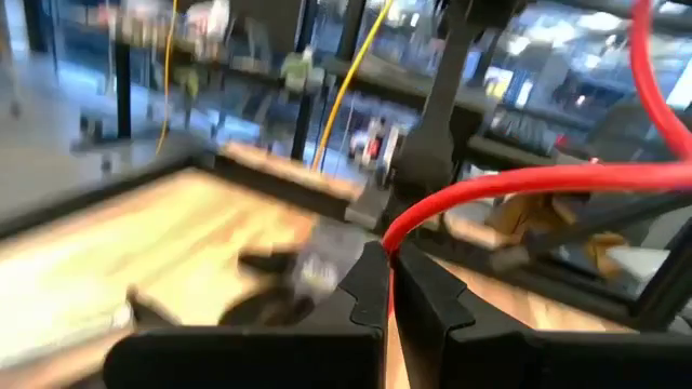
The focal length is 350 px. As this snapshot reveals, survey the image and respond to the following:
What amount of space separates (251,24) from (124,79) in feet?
3.275

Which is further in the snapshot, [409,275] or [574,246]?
[574,246]

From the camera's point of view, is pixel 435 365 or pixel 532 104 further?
pixel 532 104

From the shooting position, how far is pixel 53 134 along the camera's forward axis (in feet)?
8.067

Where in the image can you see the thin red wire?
(508, 186)

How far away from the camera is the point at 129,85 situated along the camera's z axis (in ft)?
8.352

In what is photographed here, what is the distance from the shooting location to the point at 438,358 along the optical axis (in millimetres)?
61

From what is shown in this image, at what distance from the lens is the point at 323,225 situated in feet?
1.609

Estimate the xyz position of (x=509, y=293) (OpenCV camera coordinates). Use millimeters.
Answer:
(225, 134, 488)

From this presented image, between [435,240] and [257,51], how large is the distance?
2572mm

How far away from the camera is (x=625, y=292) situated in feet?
1.700

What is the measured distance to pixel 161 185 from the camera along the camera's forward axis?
0.529 meters

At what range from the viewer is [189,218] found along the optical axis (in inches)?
18.37

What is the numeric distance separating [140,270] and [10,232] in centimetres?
13.5

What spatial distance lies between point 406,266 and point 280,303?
284 mm

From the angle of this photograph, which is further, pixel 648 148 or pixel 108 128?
pixel 108 128

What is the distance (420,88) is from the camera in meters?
0.864

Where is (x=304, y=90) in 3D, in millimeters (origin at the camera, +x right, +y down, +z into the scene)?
(-232, -557, 1807)
